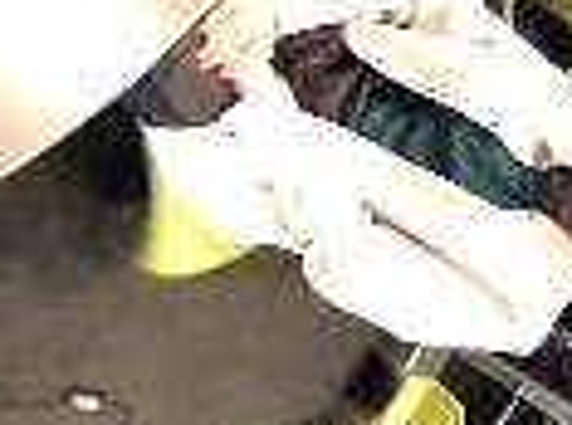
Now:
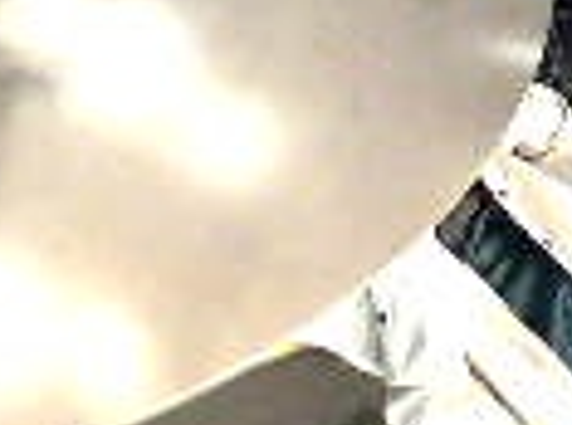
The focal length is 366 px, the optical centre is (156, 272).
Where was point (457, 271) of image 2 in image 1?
[320, 130]
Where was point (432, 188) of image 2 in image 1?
[125, 51]
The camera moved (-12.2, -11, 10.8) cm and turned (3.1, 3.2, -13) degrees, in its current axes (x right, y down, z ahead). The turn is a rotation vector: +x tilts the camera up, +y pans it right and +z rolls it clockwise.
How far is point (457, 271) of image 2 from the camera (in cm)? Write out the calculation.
In image 1: (320, 130)
Lens distortion: too large to triangulate
Depth ≈ 34.7 cm
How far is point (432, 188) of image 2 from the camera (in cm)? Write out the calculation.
In image 1: (125, 51)
Lens distortion: too large to triangulate
Depth ≈ 13.6 cm
